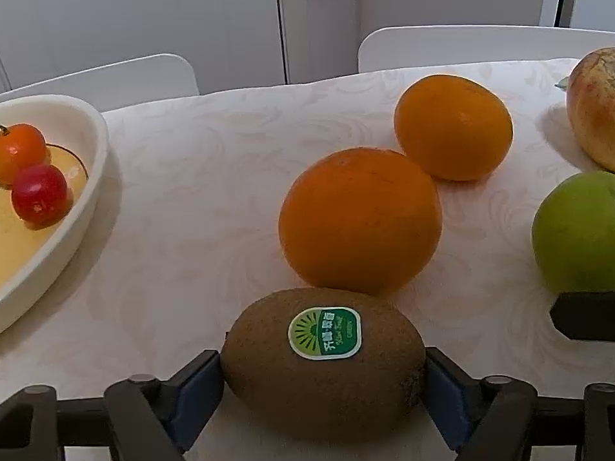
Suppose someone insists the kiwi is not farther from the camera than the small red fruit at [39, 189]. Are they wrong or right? Right.
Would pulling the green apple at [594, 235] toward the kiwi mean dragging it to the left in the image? Yes.
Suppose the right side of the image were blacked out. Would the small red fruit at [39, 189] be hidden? No.
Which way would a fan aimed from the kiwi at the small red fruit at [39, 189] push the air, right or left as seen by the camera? Left.
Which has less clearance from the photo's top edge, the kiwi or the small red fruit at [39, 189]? The small red fruit.
